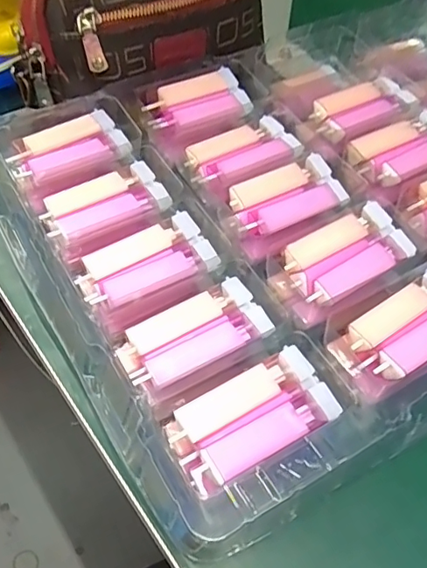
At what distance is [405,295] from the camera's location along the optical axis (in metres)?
0.284

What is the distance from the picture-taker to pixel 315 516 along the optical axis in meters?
0.241

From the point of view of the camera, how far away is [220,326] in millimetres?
270

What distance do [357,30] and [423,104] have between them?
0.341 ft

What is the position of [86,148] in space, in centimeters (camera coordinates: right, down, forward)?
(-8.1, -8.5, 34.0)

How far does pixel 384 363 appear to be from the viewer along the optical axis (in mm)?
256

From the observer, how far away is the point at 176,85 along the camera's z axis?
0.382 meters

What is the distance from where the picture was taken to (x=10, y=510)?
3.196 feet

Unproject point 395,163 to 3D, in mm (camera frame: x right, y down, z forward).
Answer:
(115, -75, 347)

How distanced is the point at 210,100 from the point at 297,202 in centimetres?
10.8

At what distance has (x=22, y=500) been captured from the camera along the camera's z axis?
985mm

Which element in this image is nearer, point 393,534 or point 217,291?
point 393,534

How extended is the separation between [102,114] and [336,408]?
24.2cm

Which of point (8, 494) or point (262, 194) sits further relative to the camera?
point (8, 494)

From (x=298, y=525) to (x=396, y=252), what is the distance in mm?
160

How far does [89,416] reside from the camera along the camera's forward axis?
26.7 centimetres

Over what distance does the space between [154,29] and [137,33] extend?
0.011 meters

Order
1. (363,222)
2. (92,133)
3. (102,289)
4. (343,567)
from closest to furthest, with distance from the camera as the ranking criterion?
1. (343,567)
2. (102,289)
3. (363,222)
4. (92,133)

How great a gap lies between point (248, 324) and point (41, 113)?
203 mm

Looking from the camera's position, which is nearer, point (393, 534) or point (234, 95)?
point (393, 534)

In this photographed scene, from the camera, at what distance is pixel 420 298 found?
0.284 m

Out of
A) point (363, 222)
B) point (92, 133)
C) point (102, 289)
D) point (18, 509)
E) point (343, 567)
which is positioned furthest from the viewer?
point (18, 509)

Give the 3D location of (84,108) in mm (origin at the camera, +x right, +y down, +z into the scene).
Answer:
(-87, -117, 361)
